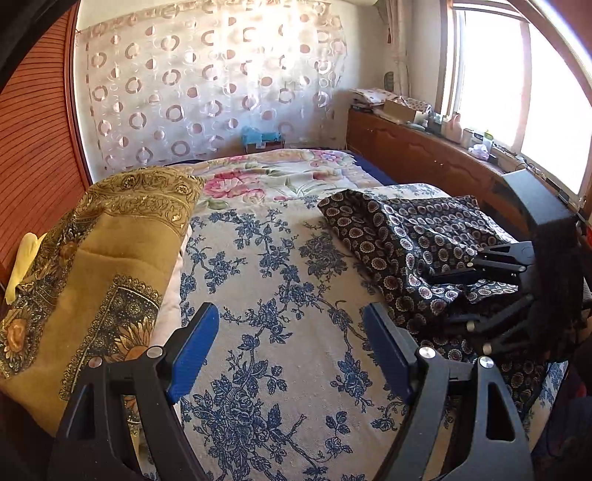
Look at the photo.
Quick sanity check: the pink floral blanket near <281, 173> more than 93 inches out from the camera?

No.

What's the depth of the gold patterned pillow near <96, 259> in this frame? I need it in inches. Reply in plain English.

Roughly 5.2 inches from the viewpoint.

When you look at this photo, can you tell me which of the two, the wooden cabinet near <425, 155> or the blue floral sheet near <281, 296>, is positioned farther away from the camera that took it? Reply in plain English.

The wooden cabinet, I'd say.

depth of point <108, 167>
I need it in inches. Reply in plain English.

Roughly 53.0 inches.

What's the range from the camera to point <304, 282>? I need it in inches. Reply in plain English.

About 8.4 inches from the camera.

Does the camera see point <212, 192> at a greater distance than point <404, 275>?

Yes.

